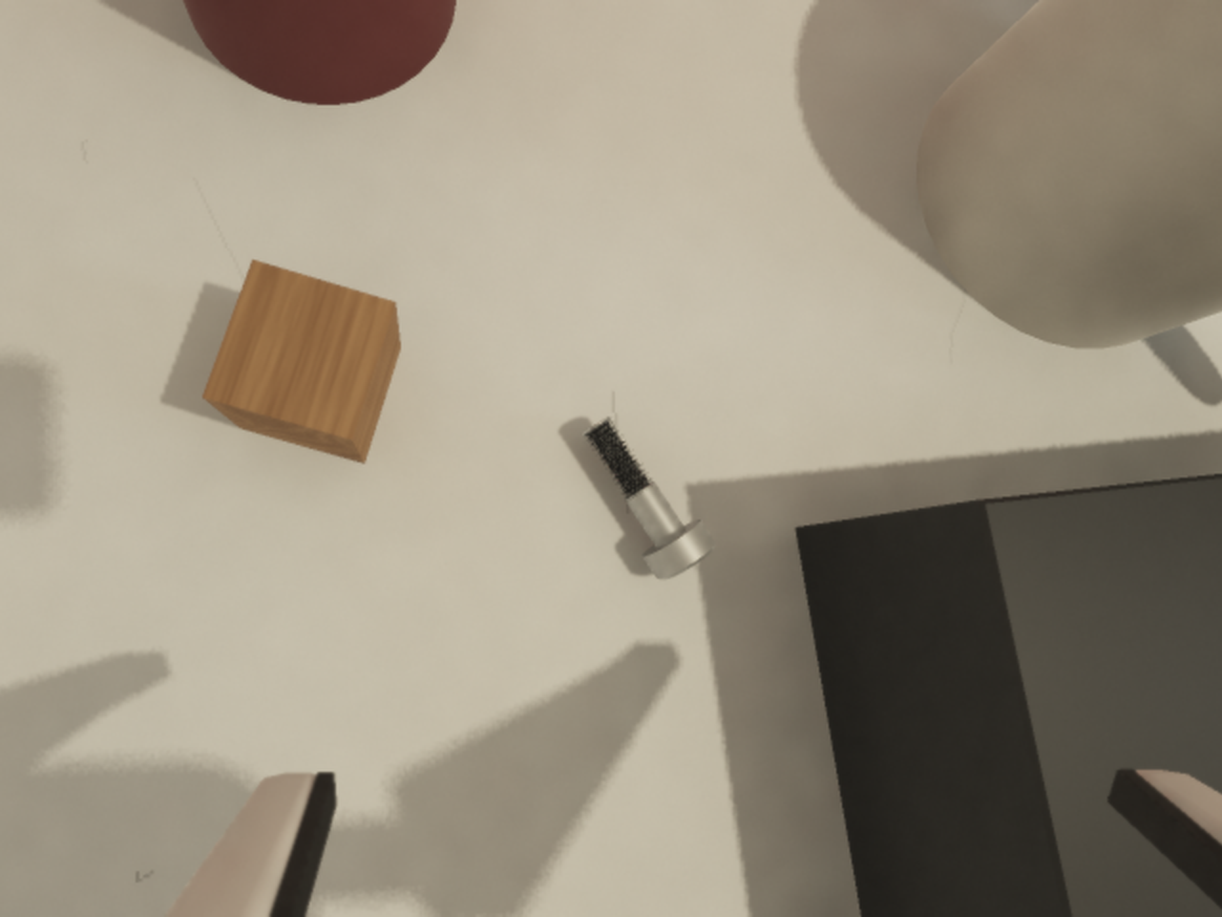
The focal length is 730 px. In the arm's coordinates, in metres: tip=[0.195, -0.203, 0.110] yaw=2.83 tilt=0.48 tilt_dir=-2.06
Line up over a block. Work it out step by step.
Block: pixel (306, 362)
Spot straight below the gripper: (592, 694)
Error right in the picture ~ -0.060 m
Error up in the picture ~ 0.066 m
Picture right, in the arm's axes = (cos(yaw), sin(yaw)) = (cos(2.83), sin(2.83)) = (-0.952, 0.307)
Picture up, in the arm's axes = (-sin(yaw), cos(yaw)) = (-0.307, -0.952)
Move = error right * picture right + error up * picture up = -0.060 * (-0.952, 0.307) + 0.066 * (-0.307, -0.952) = (0.037, -0.081) m
Target = tip + move = (0.195, -0.203) + (0.037, -0.081) = (0.232, -0.284) m
Distance to move = sqrt(0.037**2 + (-0.081)**2) = 0.089 m
Lined up before the move (within 0.02 m)? 0.089 >= 0.02, so no
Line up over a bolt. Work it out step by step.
Bolt: pixel (652, 509)
Spot straight below the gripper: (592, 694)
Error right in the picture ~ 0.012 m
Error up in the picture ~ 0.041 m
Picture right, in the arm's axes = (cos(yaw), sin(yaw)) = (cos(2.83), sin(2.83)) = (-0.952, 0.307)
Picture up, in the arm's axes = (-sin(yaw), cos(yaw)) = (-0.307, -0.952)
Move = error right * picture right + error up * picture up = 0.012 * (-0.952, 0.307) + 0.041 * (-0.307, -0.952) = (-0.024, -0.035) m
Target = tip + move = (0.195, -0.203) + (-0.024, -0.035) = (0.171, -0.238) m
Distance to move = sqrt((-0.024)**2 + (-0.035)**2) = 0.042 m
Lined up before the move (within 0.02 m)? 0.042 >= 0.02, so no
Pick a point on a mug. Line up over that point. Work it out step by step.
Mug: pixel (1137, 170)
Spot straight below the gripper: (592, 694)
Error right in the picture ~ 0.098 m
Error up in the picture ~ 0.103 m
Picture right, in the arm's axes = (cos(yaw), sin(yaw)) = (cos(2.83), sin(2.83)) = (-0.952, 0.307)
Picture up, in the arm's axes = (-sin(yaw), cos(yaw)) = (-0.307, -0.952)
Move = error right * picture right + error up * picture up = 0.098 * (-0.952, 0.307) + 0.103 * (-0.307, -0.952) = (-0.125, -0.068) m
Target = tip + move = (0.195, -0.203) + (-0.125, -0.068) = (0.070, -0.271) m
Distance to move = sqrt((-0.125)**2 + (-0.068)**2) = 0.142 m
Lined up before the move (within 0.02 m)? 0.142 >= 0.02, so no
